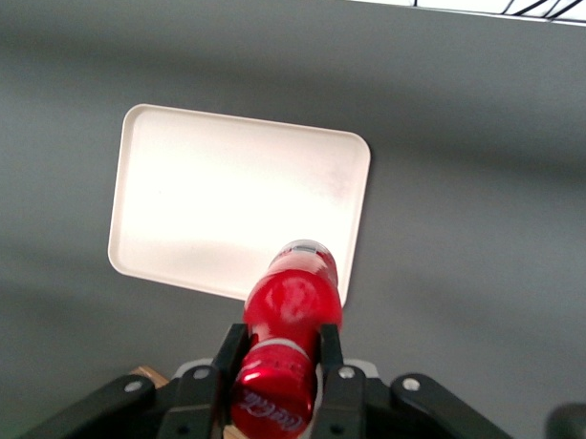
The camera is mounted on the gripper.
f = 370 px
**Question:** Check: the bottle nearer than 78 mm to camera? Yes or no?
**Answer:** no

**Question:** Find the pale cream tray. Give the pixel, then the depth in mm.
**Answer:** <222, 198>, 553 mm

